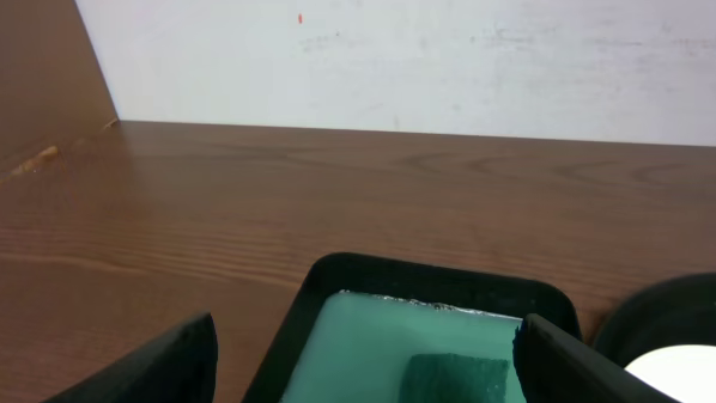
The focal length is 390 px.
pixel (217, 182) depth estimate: 49.7 cm
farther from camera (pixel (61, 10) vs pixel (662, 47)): Pixel (61, 10)
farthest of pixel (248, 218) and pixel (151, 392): Pixel (248, 218)
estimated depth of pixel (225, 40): 58.3 cm
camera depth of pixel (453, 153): 54.5 cm
